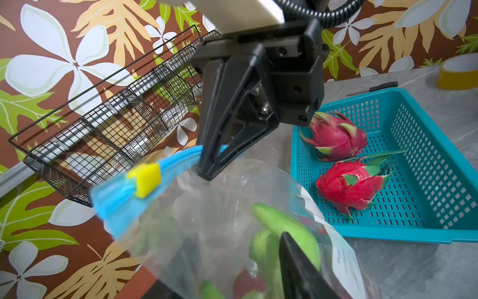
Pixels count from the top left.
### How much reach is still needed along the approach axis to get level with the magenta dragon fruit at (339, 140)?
12.2 inches

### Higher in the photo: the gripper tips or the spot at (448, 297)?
The gripper tips

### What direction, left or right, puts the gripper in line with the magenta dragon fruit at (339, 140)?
Right

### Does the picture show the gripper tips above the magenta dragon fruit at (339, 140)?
No

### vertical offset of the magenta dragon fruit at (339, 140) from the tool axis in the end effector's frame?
Down: 3.2 inches

